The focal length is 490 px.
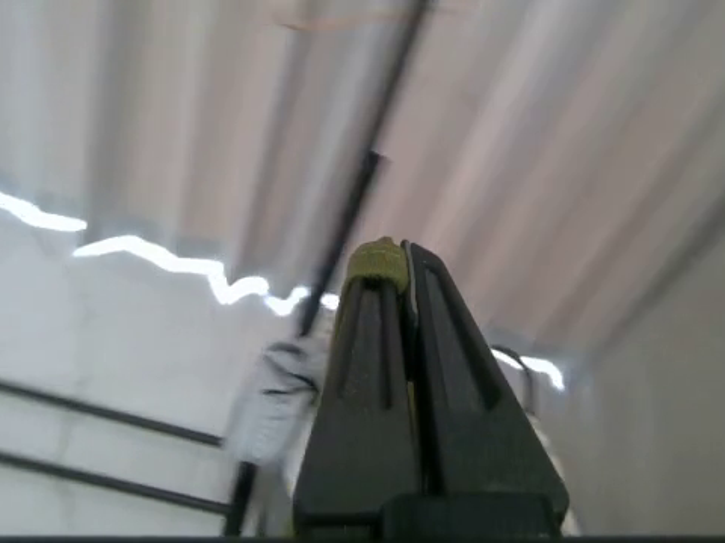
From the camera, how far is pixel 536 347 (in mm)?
1597

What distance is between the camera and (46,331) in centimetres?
110.7

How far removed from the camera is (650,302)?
1.343 meters

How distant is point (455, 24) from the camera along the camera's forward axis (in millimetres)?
1095

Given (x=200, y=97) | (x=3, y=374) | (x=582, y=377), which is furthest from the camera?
(x=582, y=377)

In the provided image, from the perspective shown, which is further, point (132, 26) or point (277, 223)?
point (277, 223)

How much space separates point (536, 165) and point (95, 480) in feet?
3.932

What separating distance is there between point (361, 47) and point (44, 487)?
1081mm

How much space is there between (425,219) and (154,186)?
0.742 m

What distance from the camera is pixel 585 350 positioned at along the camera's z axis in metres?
1.554

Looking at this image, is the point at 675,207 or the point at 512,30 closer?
the point at 512,30

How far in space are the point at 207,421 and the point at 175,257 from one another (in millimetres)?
541

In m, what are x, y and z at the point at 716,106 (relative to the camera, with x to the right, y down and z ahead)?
(0.862, -0.402, 1.188)

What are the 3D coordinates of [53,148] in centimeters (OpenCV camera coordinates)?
(-80.4, -32.2, 126.7)

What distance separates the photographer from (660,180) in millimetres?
1287

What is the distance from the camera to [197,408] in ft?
3.581

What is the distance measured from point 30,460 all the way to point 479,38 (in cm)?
124.9

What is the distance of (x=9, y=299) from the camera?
3.734 ft

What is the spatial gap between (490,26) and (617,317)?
3.038 feet

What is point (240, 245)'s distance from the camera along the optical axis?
1.351 metres

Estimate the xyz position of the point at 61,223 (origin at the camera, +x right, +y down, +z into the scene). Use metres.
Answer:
(-0.840, -0.133, 1.359)

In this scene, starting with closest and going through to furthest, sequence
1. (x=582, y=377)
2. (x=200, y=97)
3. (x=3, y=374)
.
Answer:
(x=3, y=374)
(x=200, y=97)
(x=582, y=377)
